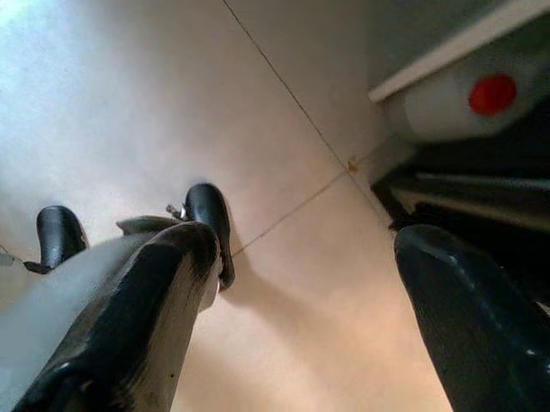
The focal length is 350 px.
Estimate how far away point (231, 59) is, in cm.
59.4
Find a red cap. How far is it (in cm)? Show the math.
Position in the image: (492, 94)
Edges: (485, 78), (500, 112)
Span in the image = √((500 − 485)² + (112 − 78)²) = 37 px
True span ≈ 4.4 cm
Distance from the camera = focal length × true span ÷ span in the image = 350 × 4.4 ÷ 37 = 41.6 cm
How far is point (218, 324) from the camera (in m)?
0.655
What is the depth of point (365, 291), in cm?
66.6
